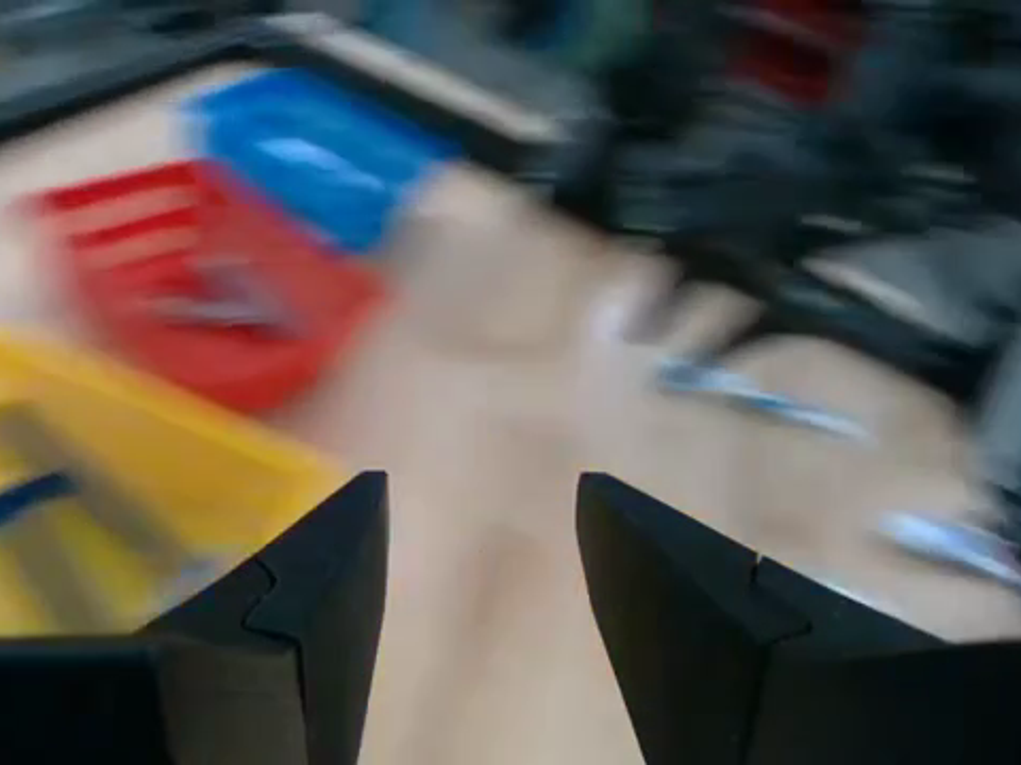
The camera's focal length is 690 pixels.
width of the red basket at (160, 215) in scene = 6.3 inches.
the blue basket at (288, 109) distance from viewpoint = 20.9 inches.
